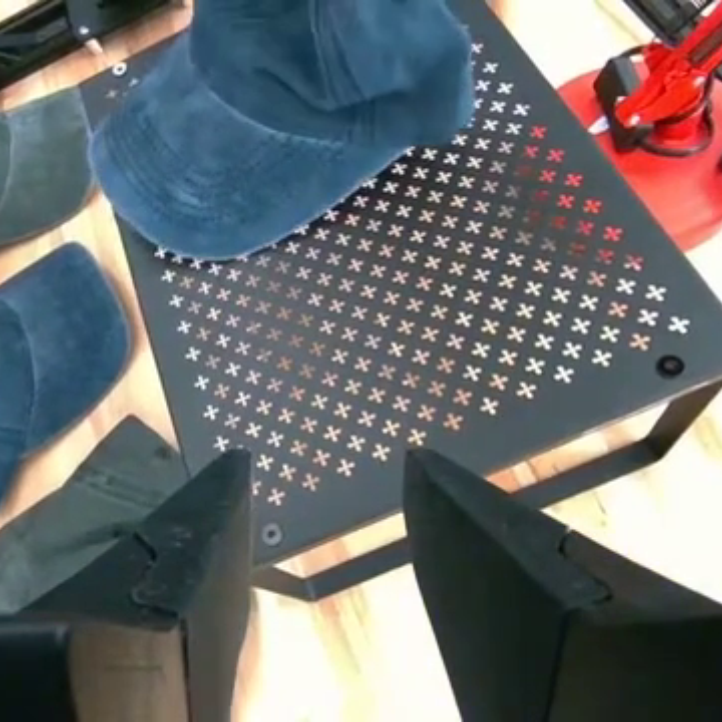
Q: Find the left/right offset of the cap located at 283,111 relative to the tips of the gripper. In millimeters, please. Leave out the unit. Positive means right.
A: -7
Q: Quick one: depth of the cap located at 283,111? In millimeters, please. Leave out the unit.
A: 298
